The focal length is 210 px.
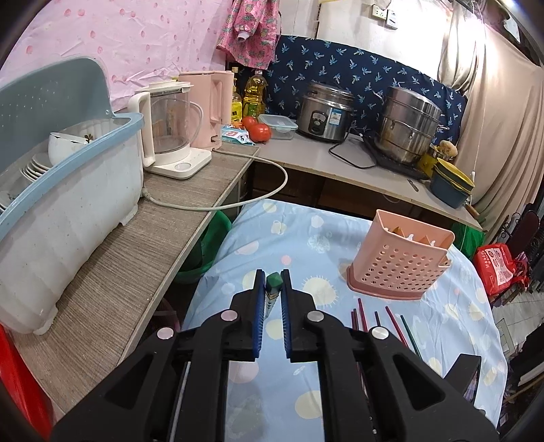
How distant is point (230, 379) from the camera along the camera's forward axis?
21.5 cm

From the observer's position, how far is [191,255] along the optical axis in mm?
606

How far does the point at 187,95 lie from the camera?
39.1cm

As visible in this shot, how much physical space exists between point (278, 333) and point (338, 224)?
27.8cm

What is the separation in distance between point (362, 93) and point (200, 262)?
1.147 metres

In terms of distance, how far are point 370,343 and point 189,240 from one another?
0.313 meters

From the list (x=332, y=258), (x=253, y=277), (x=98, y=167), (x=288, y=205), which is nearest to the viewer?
(x=98, y=167)

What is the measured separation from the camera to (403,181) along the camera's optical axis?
741mm

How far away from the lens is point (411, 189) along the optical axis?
693 mm

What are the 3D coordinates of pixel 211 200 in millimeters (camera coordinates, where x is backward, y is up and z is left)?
(-408, 40, 123)

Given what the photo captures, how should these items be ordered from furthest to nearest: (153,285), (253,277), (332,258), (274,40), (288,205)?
(274,40), (288,205), (332,258), (253,277), (153,285)

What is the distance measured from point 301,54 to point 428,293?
3.869ft

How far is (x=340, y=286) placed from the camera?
1.182 ft

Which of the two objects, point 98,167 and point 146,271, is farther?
point 146,271

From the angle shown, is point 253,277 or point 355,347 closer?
point 355,347

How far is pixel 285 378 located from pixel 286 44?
4.289 feet

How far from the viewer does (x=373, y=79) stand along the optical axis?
842mm

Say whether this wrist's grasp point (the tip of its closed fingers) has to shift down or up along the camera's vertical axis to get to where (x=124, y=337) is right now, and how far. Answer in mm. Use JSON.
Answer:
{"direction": "down", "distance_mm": 108}

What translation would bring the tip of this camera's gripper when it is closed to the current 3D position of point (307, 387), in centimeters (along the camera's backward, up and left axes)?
(-8.7, -19.5, -4.8)

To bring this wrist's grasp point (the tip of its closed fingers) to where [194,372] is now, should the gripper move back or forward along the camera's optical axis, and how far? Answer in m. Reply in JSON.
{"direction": "back", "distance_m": 0.087}

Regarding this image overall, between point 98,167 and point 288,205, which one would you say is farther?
point 288,205

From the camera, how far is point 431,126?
24.99 inches

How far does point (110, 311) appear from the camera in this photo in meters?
0.197

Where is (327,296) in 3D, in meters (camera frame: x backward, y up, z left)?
(-0.340, -0.132, -0.096)

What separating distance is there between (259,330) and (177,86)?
0.472 meters

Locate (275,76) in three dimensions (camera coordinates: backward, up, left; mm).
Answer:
(-975, 809, -17)

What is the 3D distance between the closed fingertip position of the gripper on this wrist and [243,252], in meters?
0.265
